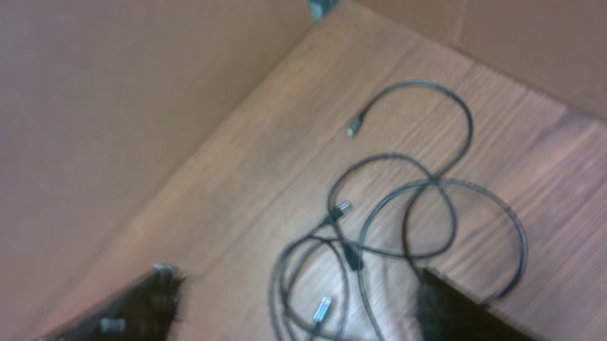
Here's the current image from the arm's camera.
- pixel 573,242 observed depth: 32.8cm
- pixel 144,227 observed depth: 51.1cm
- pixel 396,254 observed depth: 37.9cm
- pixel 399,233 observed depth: 38.5cm
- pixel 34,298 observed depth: 48.4cm
